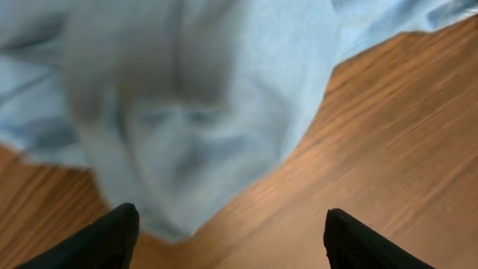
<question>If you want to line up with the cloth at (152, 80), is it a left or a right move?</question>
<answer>Going by the photo, left.</answer>
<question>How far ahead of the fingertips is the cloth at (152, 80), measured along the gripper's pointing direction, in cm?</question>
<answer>Something like 10.5 centimetres.</answer>
